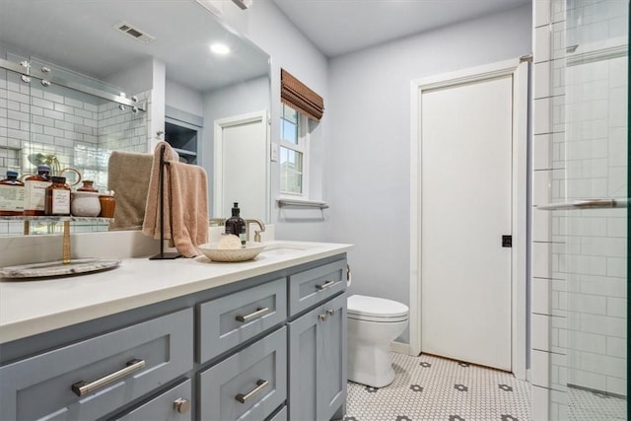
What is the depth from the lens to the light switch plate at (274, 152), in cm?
204.9
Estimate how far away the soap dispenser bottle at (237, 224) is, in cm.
138.1
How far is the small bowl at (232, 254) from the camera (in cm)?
107.9
